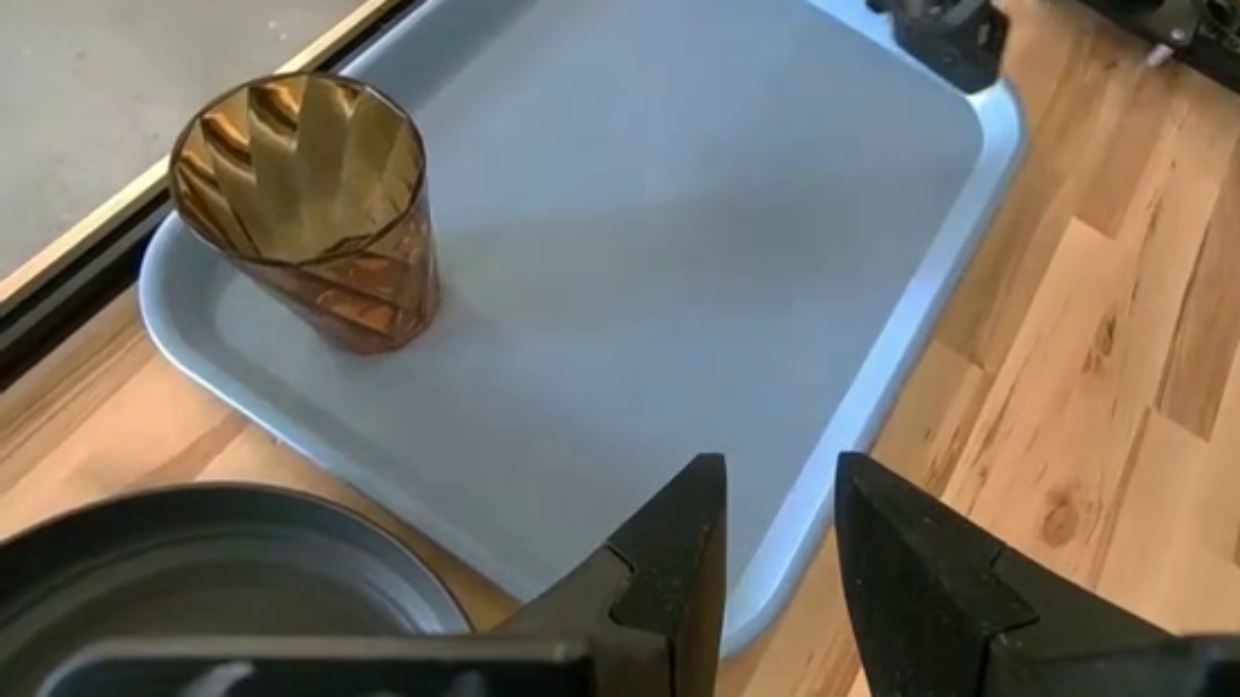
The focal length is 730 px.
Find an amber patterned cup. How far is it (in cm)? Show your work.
Location: (297, 162)
Edges: (260, 282), (400, 111)
Span in the image = √((400 - 260)² + (282 - 111)²) = 221 px
Actual span ≈ 8.7 cm
Depth = focal length · actual span / span in the image = 730 · 8.7 / 221 = 28.7 cm
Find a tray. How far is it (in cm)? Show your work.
Location: (720, 180)
Edges: (350, 63), (880, 420)
Span in the image = √((880 - 350)² + (420 - 63)²) = 639 px
Actual span ≈ 35.2 cm
Depth = focal length · actual span / span in the image = 730 · 35.2 / 639 = 40.2 cm
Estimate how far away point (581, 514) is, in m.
0.355
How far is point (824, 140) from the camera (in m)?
0.472
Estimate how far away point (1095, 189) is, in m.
0.504
